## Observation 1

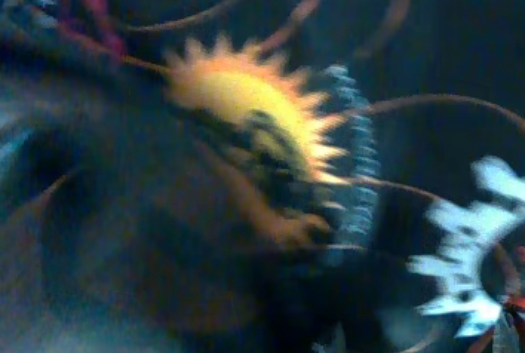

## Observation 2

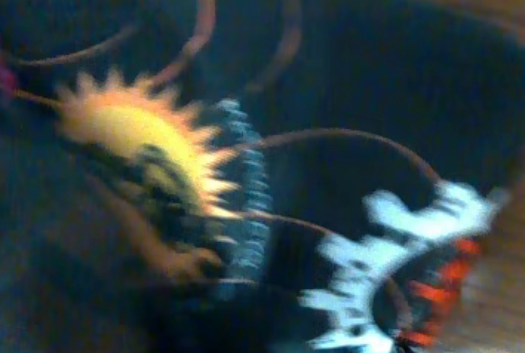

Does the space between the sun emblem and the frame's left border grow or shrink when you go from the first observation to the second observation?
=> Shrink
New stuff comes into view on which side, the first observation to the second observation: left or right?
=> Right
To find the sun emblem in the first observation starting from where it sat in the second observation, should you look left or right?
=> Right
